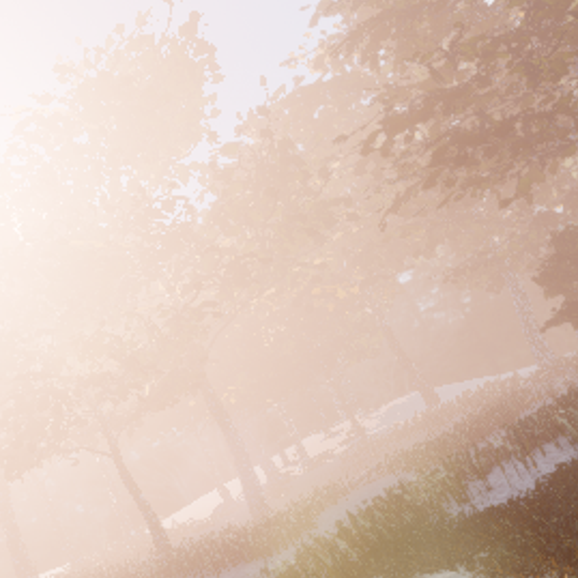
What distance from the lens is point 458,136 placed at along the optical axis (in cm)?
3054

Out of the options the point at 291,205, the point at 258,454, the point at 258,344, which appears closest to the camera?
the point at 291,205

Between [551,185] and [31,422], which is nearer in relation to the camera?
[31,422]

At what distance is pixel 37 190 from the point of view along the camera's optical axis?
142ft

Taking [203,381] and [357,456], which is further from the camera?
[357,456]

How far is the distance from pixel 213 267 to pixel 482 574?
3657 centimetres

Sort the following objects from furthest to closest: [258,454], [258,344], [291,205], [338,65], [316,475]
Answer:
[258,454] > [258,344] > [316,475] > [338,65] > [291,205]

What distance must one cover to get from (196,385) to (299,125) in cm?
2698

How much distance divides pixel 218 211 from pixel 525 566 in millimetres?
37511

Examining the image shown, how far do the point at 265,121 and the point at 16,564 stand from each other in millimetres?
45840

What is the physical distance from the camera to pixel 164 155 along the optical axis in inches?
2180

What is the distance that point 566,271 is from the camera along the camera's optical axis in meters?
41.6

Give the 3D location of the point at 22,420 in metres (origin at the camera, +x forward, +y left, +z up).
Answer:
(39.41, 16.36, -7.94)

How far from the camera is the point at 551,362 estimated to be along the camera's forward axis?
189 feet

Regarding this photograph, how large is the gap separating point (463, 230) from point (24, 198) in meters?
34.8

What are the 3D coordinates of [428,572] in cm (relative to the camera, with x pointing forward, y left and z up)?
(1374, -269, -564)

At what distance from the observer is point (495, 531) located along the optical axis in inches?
545

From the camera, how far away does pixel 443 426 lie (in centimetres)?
5568

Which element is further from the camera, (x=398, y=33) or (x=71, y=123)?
(x=71, y=123)

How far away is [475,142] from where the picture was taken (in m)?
29.9

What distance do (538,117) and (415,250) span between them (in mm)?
29299

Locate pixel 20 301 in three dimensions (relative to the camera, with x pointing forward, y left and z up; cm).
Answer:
(3936, 1612, -67)

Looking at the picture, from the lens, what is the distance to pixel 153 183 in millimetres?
53218
